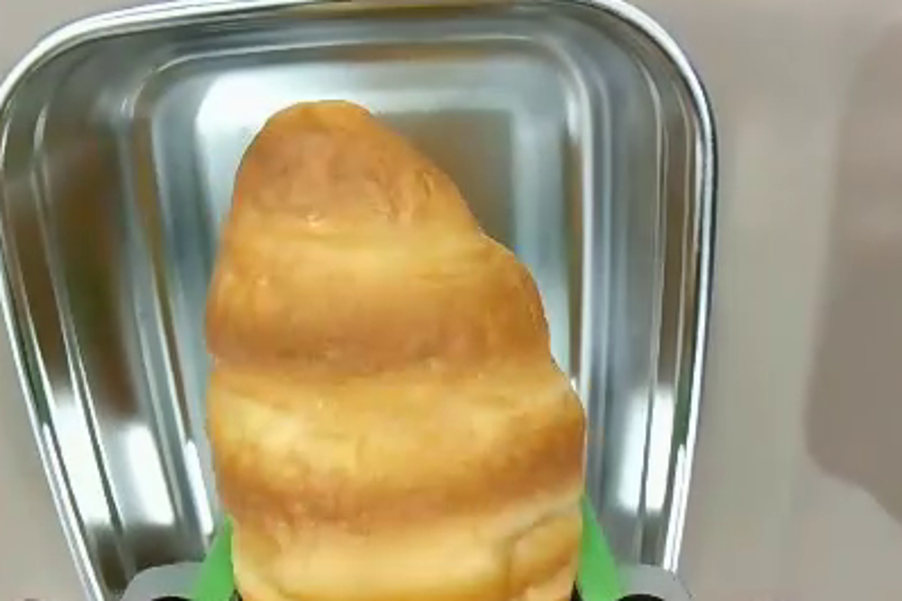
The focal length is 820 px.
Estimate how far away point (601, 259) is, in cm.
19.0
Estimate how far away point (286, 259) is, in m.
0.101
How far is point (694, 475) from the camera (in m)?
0.216
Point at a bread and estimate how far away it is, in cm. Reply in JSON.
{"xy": [397, 411], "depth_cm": 9.7}
